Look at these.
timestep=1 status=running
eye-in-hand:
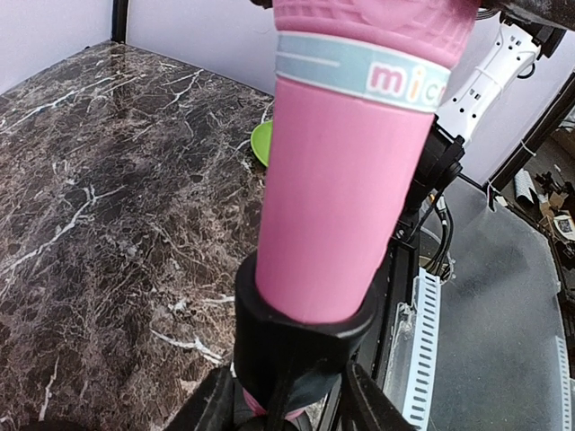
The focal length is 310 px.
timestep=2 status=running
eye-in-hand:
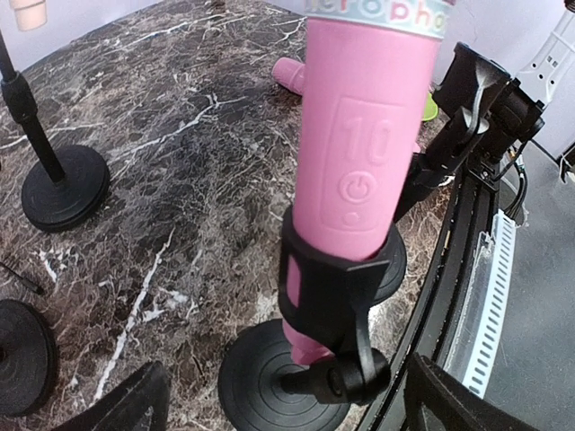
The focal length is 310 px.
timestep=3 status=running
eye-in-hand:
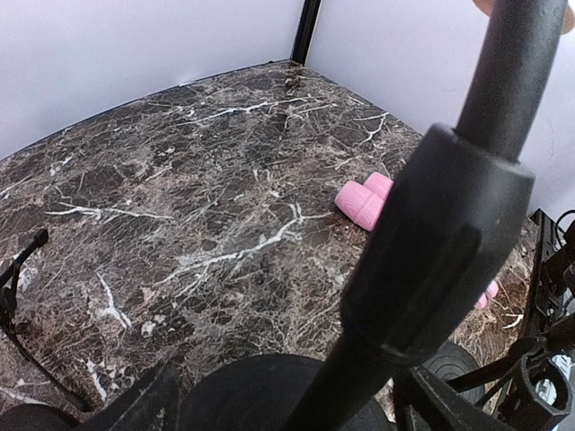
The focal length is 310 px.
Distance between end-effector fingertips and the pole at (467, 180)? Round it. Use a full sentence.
The distance from the fingertips to the pole at (467, 180) is 0.08 m.
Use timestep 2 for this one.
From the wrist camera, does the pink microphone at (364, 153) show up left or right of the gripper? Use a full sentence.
The side of the gripper that the pink microphone at (364, 153) is on is the right.
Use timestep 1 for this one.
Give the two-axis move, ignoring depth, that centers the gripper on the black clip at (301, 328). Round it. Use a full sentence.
Getting the TCP in line with the black clip at (301, 328) takes 0.00 m to the right and 0.03 m up.
